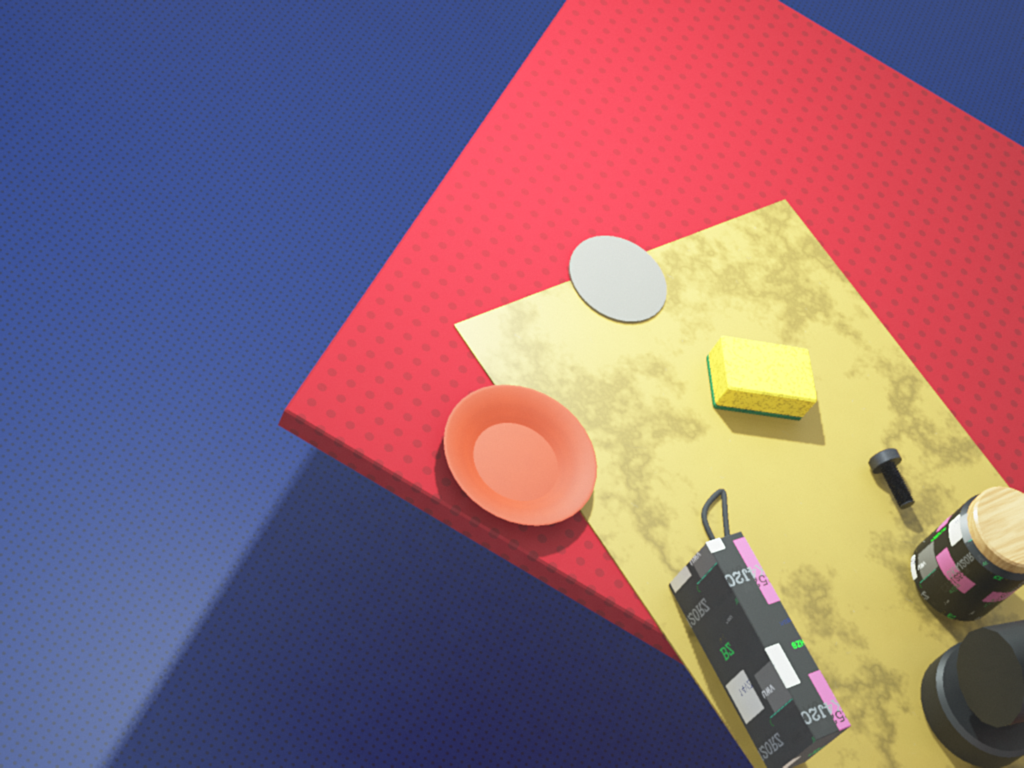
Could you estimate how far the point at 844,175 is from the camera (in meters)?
1.888

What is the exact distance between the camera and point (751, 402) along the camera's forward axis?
163.9cm

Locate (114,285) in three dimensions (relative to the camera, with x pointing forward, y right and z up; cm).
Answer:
(223.4, -50.7, 12.6)

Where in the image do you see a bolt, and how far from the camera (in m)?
(892, 475), 1.648 m

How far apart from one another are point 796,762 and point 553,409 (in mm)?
370

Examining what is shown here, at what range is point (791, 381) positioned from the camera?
64.81 inches

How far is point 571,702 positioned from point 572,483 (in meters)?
0.668

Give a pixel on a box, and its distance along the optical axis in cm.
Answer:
[757,653], 143.0 cm

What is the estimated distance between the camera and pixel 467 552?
2.194m

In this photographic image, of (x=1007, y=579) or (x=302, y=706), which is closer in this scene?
(x=1007, y=579)

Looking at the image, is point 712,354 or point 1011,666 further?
point 712,354

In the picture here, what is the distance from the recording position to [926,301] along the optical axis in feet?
5.986

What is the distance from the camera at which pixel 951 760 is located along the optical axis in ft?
4.988

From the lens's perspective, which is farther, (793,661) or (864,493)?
(864,493)

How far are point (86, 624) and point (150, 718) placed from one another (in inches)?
5.19

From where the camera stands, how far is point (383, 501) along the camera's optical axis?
219.3 cm

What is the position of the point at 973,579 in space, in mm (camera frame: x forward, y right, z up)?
(1547, 408, -173)

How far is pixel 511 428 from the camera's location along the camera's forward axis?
61.06 inches

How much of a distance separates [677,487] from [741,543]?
12.8 cm
